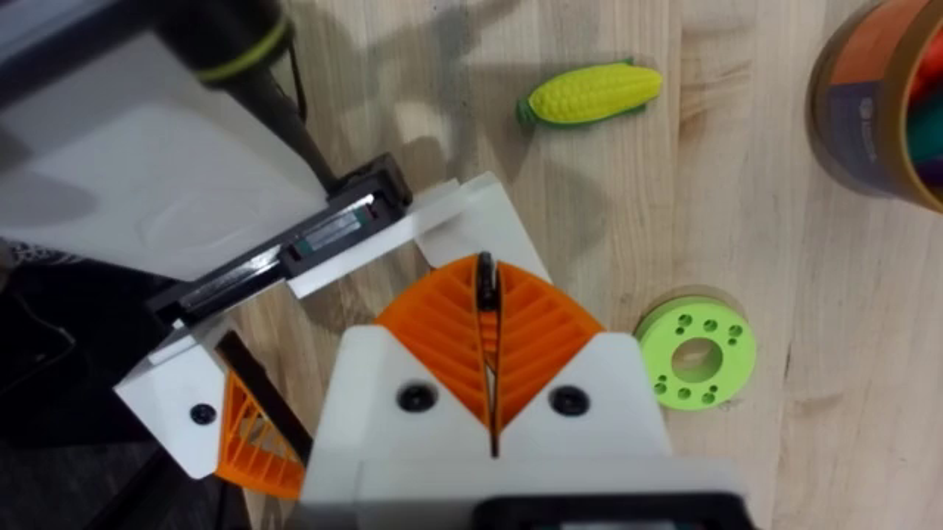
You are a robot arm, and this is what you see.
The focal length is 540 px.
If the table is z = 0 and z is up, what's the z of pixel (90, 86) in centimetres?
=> approx. 27.2 cm
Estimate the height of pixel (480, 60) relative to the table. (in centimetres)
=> approx. 0.0 cm
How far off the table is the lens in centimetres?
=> approx. 37.3 cm
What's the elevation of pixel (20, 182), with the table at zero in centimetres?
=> approx. 26.7 cm
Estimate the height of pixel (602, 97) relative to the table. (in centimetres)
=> approx. 3.1 cm
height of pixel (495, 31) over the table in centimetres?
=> approx. 0.0 cm
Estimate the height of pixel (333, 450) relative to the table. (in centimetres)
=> approx. 29.0 cm
